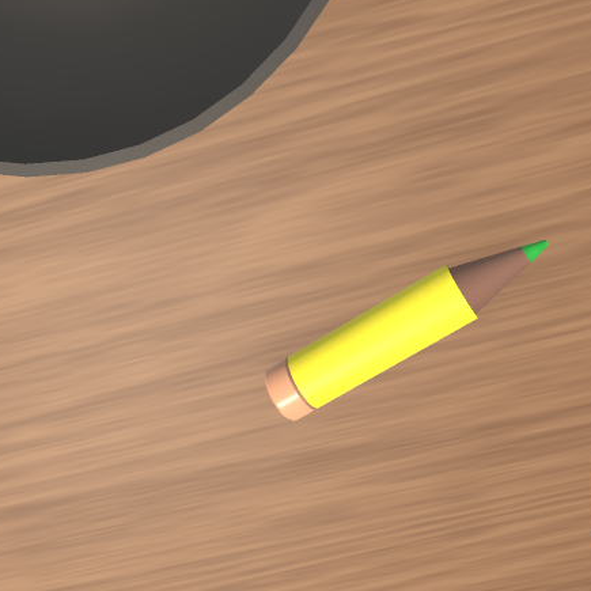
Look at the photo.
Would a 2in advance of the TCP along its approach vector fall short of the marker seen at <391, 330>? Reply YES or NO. YES.
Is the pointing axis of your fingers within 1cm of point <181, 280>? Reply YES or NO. NO.
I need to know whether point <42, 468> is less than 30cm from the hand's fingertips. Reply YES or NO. YES.
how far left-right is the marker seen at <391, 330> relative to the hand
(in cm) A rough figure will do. 3cm right.
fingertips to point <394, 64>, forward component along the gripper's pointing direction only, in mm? 114mm.
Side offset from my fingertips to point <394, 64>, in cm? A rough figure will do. 3cm right.
